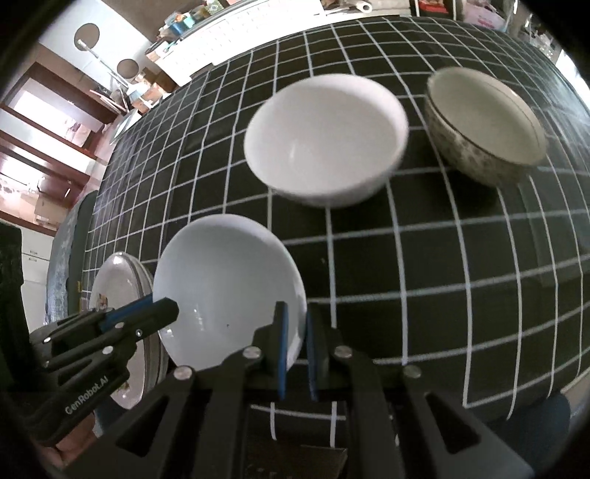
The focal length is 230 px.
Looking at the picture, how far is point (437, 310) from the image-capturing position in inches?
5.13

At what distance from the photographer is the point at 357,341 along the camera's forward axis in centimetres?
14.5

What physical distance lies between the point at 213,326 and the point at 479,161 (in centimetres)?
21.6

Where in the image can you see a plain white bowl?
(326, 140)

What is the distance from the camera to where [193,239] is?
5.94 inches

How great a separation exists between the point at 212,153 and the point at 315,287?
0.202 meters

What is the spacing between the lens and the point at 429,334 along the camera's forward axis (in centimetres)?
12.8

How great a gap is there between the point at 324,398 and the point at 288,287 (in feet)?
0.224

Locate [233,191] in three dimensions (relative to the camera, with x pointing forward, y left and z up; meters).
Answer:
(0.215, 0.063, 0.058)

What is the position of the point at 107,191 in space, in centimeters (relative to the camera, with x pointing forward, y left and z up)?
(37.4, 44.2, 13.6)

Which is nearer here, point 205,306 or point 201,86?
point 205,306

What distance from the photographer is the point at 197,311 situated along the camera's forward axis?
0.522 feet

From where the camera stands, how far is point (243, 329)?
0.149 metres

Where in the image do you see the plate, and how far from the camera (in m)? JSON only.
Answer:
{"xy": [229, 291], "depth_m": 0.156}

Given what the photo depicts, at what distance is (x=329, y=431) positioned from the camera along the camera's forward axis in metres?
0.131

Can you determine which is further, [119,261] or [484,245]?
[119,261]

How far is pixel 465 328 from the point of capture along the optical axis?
0.390 feet

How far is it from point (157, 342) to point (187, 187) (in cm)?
18.1

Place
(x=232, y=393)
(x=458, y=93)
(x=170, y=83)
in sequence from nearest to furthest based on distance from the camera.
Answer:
1. (x=232, y=393)
2. (x=458, y=93)
3. (x=170, y=83)
